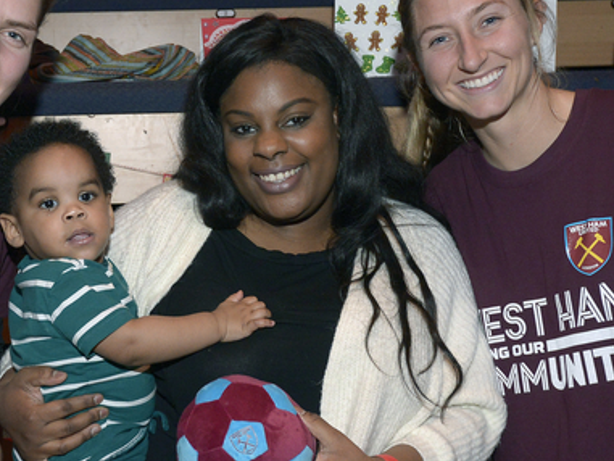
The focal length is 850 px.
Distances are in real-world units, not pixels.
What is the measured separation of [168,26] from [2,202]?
218 centimetres

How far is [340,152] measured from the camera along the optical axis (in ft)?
6.19

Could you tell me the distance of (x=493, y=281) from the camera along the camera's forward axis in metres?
1.80

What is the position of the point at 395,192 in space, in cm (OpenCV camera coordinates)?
(20, -9, 195)

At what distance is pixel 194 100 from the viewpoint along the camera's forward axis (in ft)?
6.36

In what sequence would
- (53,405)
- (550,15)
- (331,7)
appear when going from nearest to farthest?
(53,405) < (550,15) < (331,7)

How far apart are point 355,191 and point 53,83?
3.55 feet

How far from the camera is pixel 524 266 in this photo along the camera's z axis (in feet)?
5.77

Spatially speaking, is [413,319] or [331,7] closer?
[413,319]

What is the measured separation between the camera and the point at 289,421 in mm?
1447

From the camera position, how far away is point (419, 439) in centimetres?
168

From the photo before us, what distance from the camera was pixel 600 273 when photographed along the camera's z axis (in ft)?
5.58

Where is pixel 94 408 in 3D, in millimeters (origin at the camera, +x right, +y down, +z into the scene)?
(-415, 348, 1622)

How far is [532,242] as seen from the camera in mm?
1755

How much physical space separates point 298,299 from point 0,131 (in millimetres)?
1043

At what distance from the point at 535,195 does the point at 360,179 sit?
36cm

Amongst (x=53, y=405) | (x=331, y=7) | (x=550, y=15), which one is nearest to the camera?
(x=53, y=405)

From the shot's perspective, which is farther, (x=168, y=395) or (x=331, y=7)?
(x=331, y=7)

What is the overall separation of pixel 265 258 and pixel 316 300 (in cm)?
14

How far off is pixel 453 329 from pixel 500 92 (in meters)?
0.49

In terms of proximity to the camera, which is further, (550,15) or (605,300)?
(550,15)

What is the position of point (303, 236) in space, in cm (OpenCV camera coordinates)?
(-1, 1, 185)

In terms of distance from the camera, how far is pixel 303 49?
6.00ft
